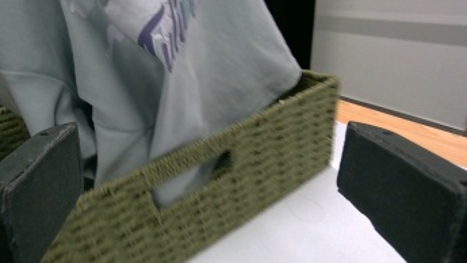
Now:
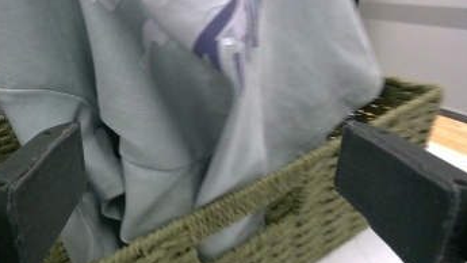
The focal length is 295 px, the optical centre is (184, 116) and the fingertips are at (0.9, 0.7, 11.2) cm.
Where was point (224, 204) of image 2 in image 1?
[170, 158]
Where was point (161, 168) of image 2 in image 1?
[122, 129]
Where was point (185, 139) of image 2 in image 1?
[139, 110]
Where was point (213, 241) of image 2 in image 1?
[164, 189]
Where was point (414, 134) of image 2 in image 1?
[323, 113]
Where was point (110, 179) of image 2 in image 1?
[86, 143]
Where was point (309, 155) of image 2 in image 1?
[235, 124]
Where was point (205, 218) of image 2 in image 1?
[156, 168]
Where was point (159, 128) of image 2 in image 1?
[119, 100]
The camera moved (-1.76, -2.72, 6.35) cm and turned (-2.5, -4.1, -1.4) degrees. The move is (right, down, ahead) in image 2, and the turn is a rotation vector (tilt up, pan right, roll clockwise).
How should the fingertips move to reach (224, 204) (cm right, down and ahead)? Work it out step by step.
Same point in image 1: (170, 158)
Lens distortion: small
Corrected for the turn = (170, 158) rotated by (2.5, 4.1, 1.4) degrees = (190, 145)
Parallax in y = 145 - 204 = -59 px
Pixels from centre = 145 - 116 = 29 px
Depth = (focal length * move down - pixels from centre * move ahead) / parallax = (295 * (-2.72) - 29 * 6.35) / (-59) = (-802.4 - 184.15) / (-59) = -986.55 / (-59) = 16.7 cm
Right of the camera = (x - centre x) * depth / focal length = (224 - 184) * 16.7 / 295 = 2.3 cm
Down from the camera = (y - centre y) * depth / focal length = (204 - 116) * 16.7 / 295 = 5.0 cm
From the fingertips = (right, down, depth) - fingertips = (2.3, 5.0, 16.7) - (0.9, 0.7, 11.2) = (1.4, 4.3, 5.5) cm
Would the fingertips close on that exact spot? no
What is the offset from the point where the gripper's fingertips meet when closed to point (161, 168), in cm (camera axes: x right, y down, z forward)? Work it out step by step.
Same point in image 1: (122, 129)
Lens distortion: small
Corrected for the turn = (122, 129) rotated by (2.5, 4.1, 1.4) degrees = (144, 115)
Parallax in y = 115 - 168 = -53 px
Pixels from centre = 115 - 116 = -1 px
Depth = (focal length * move down - pixels from centre * move ahead) / parallax = (295 * (-2.72) - (-1) * 6.35) / (-53) = (-802.4 - (-6.35)) / (-53) = -796.05 / (-53) = 15.0 cm
Right of the camera = (x - centre x) * depth / focal length = (161 - 184) * 15.0 / 295 = -1.2 cm
Down from the camera = (y - centre y) * depth / focal length = (168 - 116) * 15.0 / 295 = 2.6 cm
From the fingertips = (right, down, depth) - fingertips = (-1.2, 2.6, 15.0) - (0.9, 0.7, 11.2) = (-2.1, 1.9, 3.8) cm
Would the fingertips close on that exact spot? no
